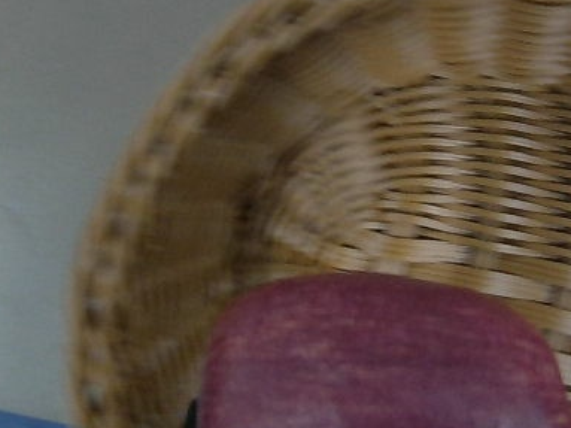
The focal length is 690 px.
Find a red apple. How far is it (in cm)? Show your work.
Location: (374, 406)
Opposite edges: (199, 405), (568, 405)
Apparent span = 568 - 199 = 369 px
Real span ≈ 6.8 cm
Depth = focal length * real span / apparent span = 690 * 6.8 / 369 = 12.7 cm
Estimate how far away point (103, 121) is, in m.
0.27
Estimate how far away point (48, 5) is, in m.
0.27
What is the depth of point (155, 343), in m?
0.23
